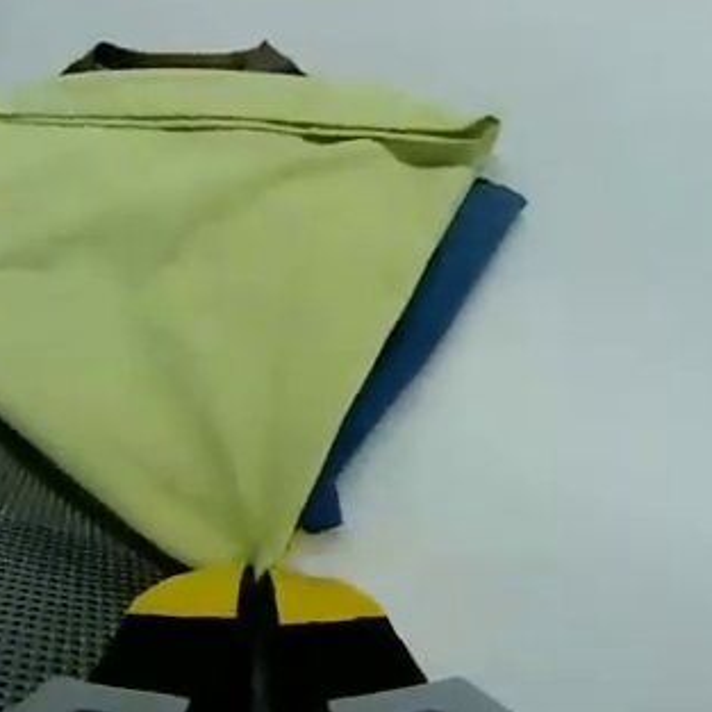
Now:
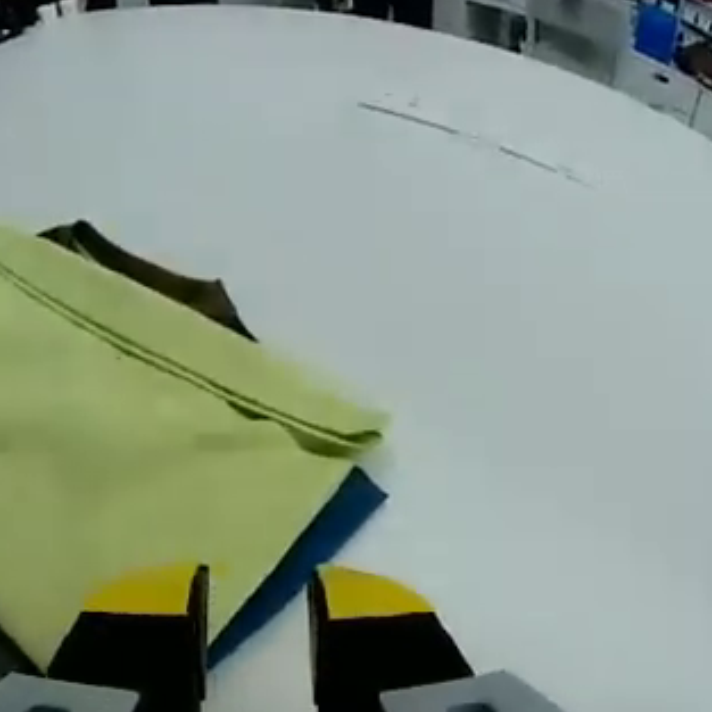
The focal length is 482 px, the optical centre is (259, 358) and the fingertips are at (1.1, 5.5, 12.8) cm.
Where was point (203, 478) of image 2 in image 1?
[291, 210]
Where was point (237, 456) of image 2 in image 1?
[328, 178]
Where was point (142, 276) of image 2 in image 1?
[178, 63]
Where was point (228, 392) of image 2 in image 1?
[300, 126]
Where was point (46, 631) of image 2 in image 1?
[110, 450]
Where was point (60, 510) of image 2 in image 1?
[118, 298]
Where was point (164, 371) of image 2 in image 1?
[222, 129]
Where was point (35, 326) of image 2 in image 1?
[67, 148]
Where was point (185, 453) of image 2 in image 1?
[264, 191]
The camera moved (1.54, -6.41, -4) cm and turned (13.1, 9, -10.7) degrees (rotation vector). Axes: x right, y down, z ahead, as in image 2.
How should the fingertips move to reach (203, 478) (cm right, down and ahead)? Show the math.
Match in image 1: (291, 210)
Lens distortion: small
Without the rotation = (291, 210) rotated by (-13.1, -9, 10.7) degrees = (231, 325)
Disparity in y = 325 - 478 = -153 px
Pixels from centre = 325 - 358 = -33 px
Depth = (focal length * move down - pixels from centre * move ahead) / disparity = (482 * (-6.41) - (-33) * (-4)) / (-153) = (-3089.62 - 132) / (-153) = -3221.62 / (-153) = 21.1 cm
Right of the camera ~ -2.5 cm
Down from the camera ~ 5.4 cm
From the fingertips = (right, down, depth) - fingertips = (-2.5, 5.4, 21.1) - (1.1, 5.5, 12.8) = (-3.6, -0.1, 8.3) cm
Between the fingers? no
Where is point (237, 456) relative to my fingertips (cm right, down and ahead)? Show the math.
Match in image 1: (328, 178)
Lens distortion: small
Without the rotation = (328, 178) rotated by (-13.1, -9, 10.7) degrees = (270, 305)
Disparity in y = 305 - 456 = -151 px
Pixels from centre = 305 - 358 = -53 px
Depth = (focal length * move down - pixels from centre * move ahead) / disparity = (482 * (-6.41) - (-53) * (-4)) / (-151) = (-3089.62 - 212) / (-151) = -3301.62 / (-151) = 21.9 cm
Right of the camera = (x - centre x) * depth / focal length = (237 - 259) * 21.9 / 482 = -1.0 cm
Down from the camera = (y - centre y) * depth / focal length = (456 - 358) * 21.9 / 482 = 4.5 cm
From the fingertips = (right, down, depth) - fingertips = (-1.0, 4.5, 21.9) - (1.1, 5.5, 12.8) = (-2.1, -1.0, 9.1) cm
Between the fingers? no
